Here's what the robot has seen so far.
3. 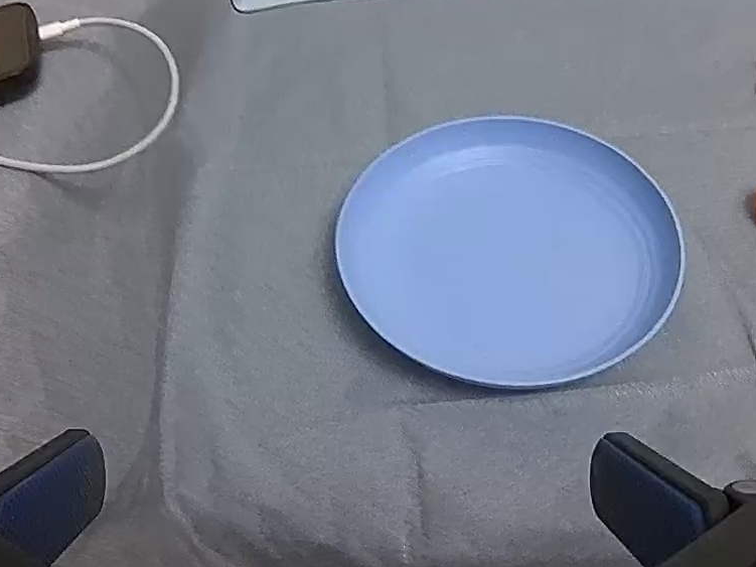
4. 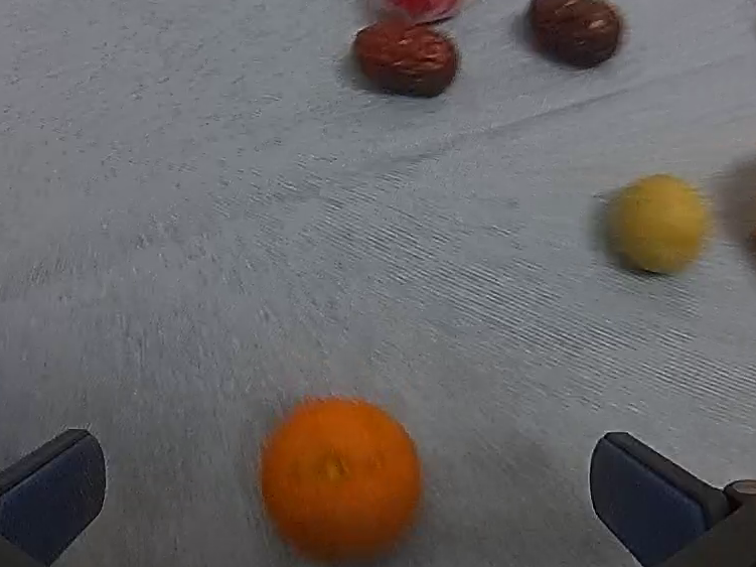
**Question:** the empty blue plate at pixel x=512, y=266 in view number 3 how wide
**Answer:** roughly 20.3 centimeters

